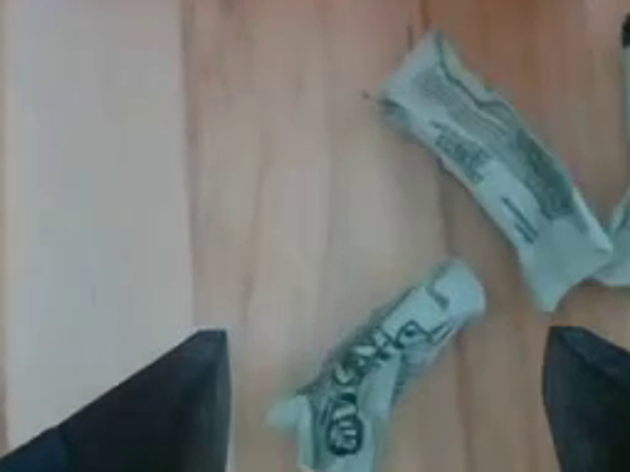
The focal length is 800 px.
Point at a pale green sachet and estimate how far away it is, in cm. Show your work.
Location: (334, 413)
Opposite edges: (302, 468), (484, 293)
Span in the image = √((484 - 302)² + (468 - 293)²) = 252 px
Physical span ≈ 4.9 cm
Distance from the camera = focal length × physical span / span in the image = 800 × 4.9 / 252 = 15.6 cm
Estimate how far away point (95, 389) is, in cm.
17.2
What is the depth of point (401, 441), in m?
0.161
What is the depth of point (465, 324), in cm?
16.1
